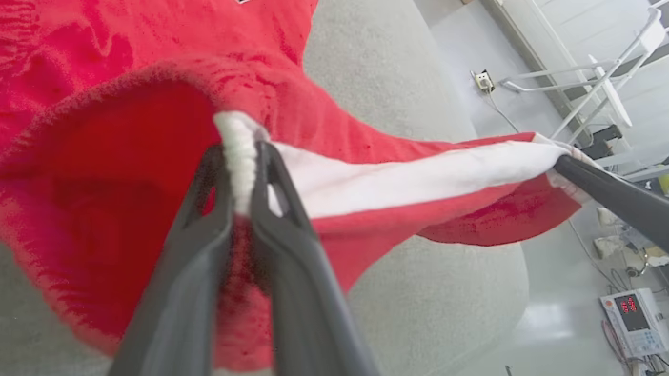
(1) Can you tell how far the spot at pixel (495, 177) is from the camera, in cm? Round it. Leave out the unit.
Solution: 21
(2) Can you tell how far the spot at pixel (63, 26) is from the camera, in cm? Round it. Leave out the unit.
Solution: 15
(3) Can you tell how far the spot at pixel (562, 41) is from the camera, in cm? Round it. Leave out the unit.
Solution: 335
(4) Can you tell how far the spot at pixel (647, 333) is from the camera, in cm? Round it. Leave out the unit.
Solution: 237
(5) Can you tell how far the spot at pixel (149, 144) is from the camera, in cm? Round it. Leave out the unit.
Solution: 13
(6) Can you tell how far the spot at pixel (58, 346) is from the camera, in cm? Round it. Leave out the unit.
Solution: 15
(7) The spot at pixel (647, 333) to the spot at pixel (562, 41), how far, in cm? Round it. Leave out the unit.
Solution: 188
